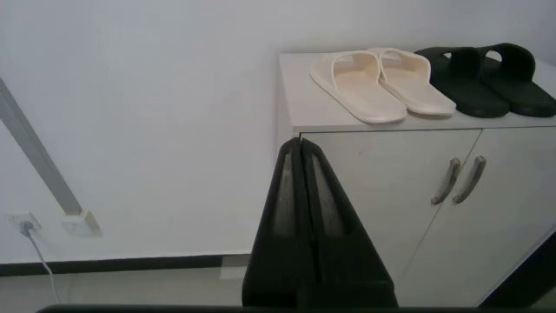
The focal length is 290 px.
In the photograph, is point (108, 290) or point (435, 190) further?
point (108, 290)

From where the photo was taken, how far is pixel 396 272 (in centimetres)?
51.8

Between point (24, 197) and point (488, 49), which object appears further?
point (24, 197)

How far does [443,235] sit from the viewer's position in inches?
17.56

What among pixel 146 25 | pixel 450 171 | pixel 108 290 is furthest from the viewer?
pixel 108 290

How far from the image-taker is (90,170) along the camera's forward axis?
1.964 feet

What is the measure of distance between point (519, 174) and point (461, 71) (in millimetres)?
156

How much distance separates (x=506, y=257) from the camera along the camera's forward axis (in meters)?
0.500

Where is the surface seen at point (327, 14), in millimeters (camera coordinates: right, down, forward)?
(81, -236, 463)

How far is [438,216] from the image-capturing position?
0.413 metres

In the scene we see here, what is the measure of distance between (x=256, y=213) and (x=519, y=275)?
1.798 ft

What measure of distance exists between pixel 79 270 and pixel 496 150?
0.997 meters

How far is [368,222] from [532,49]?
1.572 ft

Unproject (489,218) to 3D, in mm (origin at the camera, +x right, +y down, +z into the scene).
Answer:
(320, 90, 425)

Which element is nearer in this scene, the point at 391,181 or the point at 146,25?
the point at 391,181

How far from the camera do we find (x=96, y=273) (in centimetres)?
80.8

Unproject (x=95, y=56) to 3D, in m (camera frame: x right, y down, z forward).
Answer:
(-0.301, -0.169, 0.465)

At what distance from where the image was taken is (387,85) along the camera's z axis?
1.124ft

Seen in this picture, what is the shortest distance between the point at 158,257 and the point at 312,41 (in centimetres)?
68.9

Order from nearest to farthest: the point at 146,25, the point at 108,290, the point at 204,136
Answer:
1. the point at 146,25
2. the point at 204,136
3. the point at 108,290

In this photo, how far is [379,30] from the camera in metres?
0.486

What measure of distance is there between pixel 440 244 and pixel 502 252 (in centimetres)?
12.8

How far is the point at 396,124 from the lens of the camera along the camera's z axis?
0.301 meters
